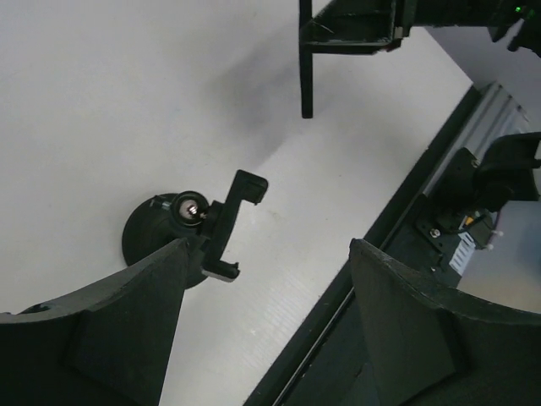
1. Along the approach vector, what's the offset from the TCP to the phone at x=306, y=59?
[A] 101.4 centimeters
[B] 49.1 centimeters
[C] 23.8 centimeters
C
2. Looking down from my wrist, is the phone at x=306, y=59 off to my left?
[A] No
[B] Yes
A
